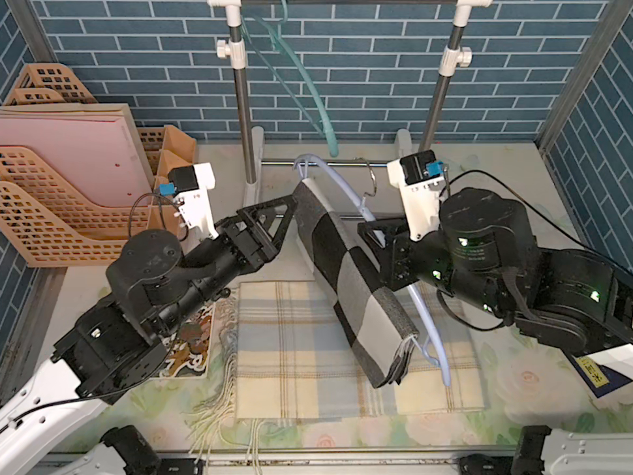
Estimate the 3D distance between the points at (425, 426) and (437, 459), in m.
0.050
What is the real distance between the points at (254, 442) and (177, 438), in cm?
12.9
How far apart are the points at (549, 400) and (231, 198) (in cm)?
74.3
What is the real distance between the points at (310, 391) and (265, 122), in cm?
65.3
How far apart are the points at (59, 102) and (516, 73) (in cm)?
100.1
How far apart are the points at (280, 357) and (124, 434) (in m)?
0.290
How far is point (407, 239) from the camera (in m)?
0.514
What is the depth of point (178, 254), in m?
0.450
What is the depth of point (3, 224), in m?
0.890
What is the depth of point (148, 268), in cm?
44.1
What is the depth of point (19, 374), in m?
0.886
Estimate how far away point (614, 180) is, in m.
1.009
